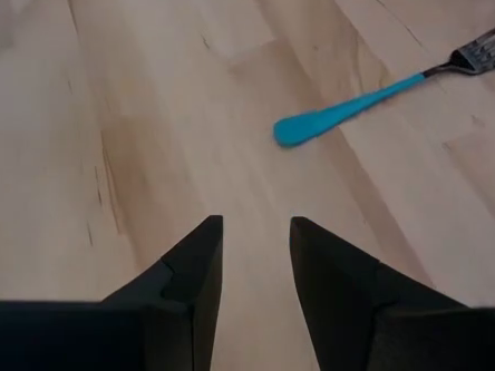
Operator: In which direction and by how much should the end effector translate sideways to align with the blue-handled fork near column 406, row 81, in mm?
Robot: Right by 97 millimetres.
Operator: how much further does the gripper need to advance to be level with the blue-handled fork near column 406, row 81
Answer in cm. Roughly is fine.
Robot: About 13 centimetres.
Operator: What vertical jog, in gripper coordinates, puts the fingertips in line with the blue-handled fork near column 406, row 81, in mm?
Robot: Up by 33 millimetres.
